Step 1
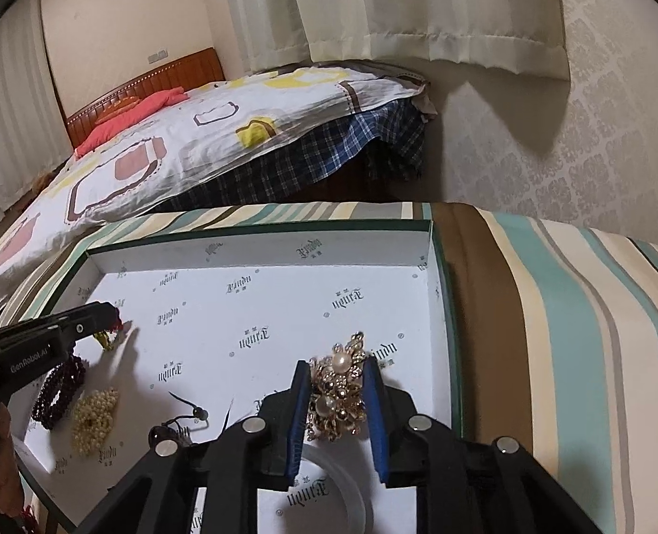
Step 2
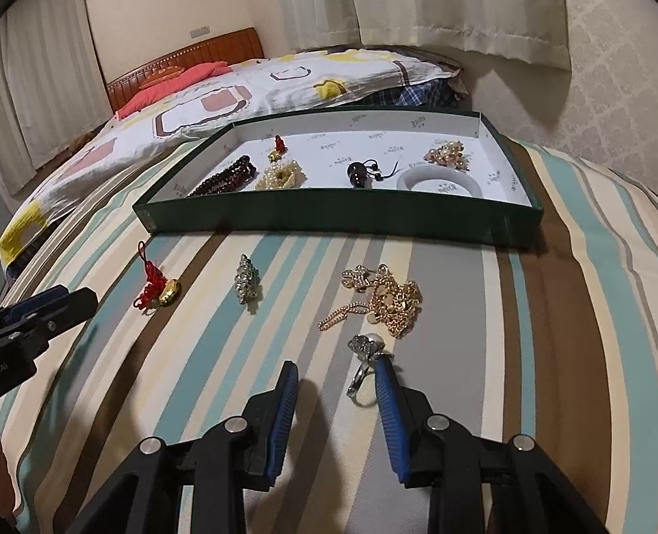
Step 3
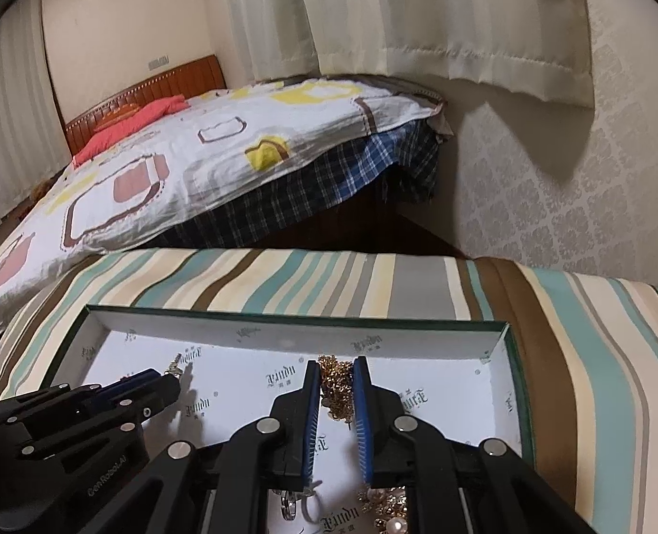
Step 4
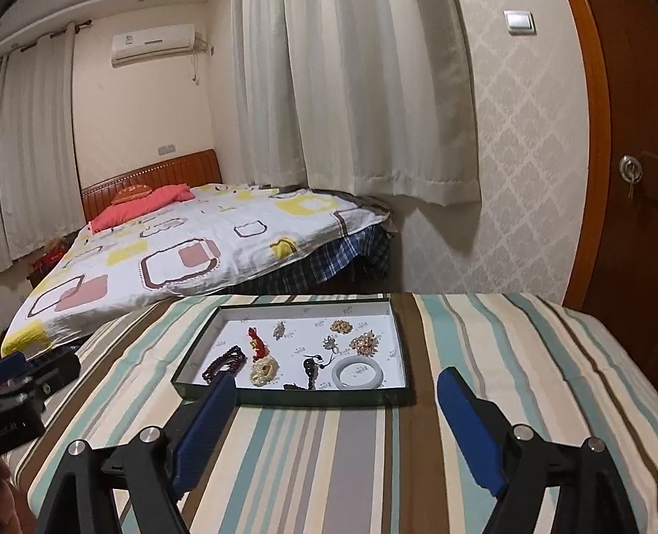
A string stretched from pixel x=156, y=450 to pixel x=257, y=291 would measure 844 millimeters.
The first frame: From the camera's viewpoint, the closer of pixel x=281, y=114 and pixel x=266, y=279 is pixel x=266, y=279.
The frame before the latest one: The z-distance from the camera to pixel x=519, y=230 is 609 millimeters.
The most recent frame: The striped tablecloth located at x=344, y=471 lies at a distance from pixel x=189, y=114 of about 3028 millimeters.
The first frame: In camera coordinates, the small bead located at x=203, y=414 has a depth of 126 millimeters.
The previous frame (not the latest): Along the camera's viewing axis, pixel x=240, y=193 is 505 millimeters out.
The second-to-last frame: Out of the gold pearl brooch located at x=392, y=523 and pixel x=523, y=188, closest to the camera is the gold pearl brooch located at x=392, y=523.
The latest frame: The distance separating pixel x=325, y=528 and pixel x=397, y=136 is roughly 1032 millimeters.
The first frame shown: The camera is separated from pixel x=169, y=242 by 200 millimeters.
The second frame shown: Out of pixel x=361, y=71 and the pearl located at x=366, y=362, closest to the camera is the pearl located at x=366, y=362.
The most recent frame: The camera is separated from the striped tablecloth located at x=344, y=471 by 248 millimeters.
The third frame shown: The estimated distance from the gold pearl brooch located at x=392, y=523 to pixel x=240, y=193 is 520 millimeters.
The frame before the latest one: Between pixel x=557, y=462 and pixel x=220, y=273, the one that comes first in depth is pixel x=557, y=462.
